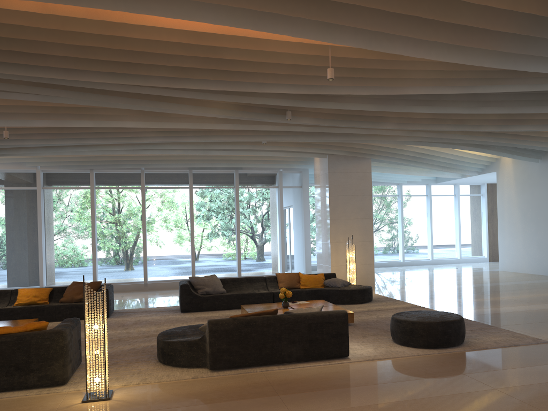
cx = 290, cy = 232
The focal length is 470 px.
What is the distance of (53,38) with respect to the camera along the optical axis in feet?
17.4

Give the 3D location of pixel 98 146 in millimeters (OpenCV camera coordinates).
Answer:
(-4256, -1909, 10537)

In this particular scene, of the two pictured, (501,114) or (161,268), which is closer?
(501,114)

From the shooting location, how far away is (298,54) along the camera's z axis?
623cm

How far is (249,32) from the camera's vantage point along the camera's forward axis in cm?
572

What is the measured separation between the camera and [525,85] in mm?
6890

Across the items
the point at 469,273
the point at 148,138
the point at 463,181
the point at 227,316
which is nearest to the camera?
the point at 227,316

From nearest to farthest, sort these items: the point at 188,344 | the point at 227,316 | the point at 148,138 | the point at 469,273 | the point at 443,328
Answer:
the point at 188,344, the point at 443,328, the point at 227,316, the point at 148,138, the point at 469,273

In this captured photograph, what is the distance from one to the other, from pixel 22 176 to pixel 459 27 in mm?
12278

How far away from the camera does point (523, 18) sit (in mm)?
5266

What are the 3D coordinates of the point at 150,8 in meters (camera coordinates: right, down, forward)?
(-1.24, -1.98, 4.19)

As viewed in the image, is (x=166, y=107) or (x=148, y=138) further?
(x=148, y=138)

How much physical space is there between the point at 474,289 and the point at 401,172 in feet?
20.1

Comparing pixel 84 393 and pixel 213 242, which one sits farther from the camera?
pixel 213 242

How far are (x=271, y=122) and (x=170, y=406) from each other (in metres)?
5.97

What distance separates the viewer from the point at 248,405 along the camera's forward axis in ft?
14.0

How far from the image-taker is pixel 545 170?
14588mm

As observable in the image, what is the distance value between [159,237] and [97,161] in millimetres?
2741

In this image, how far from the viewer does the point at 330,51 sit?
241 inches

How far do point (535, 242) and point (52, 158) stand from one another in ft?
47.8

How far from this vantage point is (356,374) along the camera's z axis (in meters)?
5.11

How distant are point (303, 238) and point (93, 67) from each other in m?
10.0

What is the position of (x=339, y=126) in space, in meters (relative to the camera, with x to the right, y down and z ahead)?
(0.96, -2.10, 9.35)
